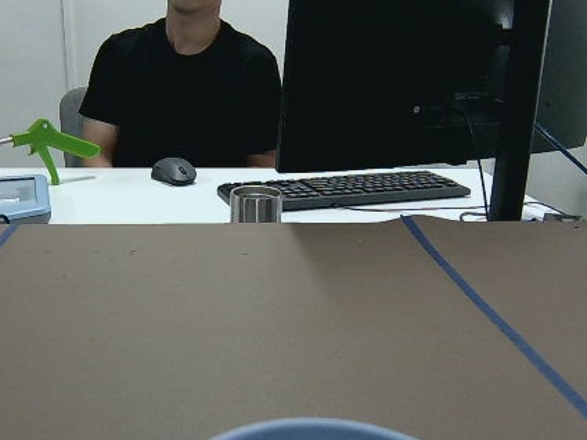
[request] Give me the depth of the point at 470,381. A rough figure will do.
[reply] 39 cm
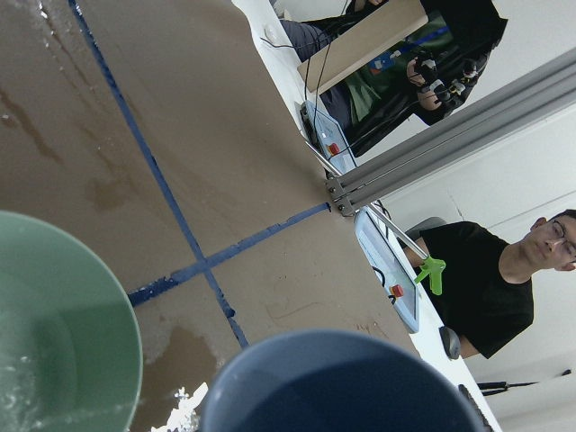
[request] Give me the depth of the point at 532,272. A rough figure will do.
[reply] 146 cm
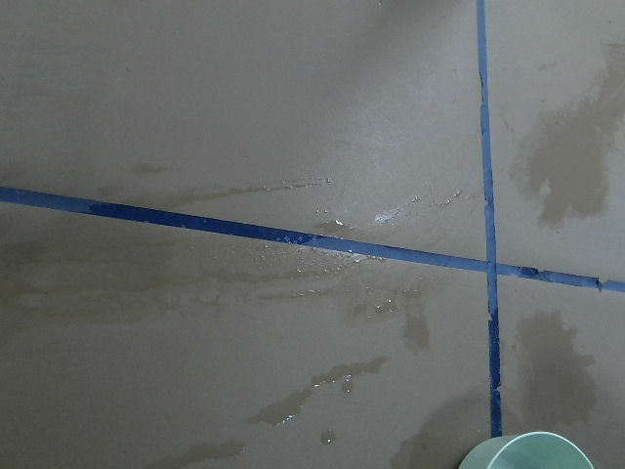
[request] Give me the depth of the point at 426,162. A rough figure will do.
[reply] 40 cm
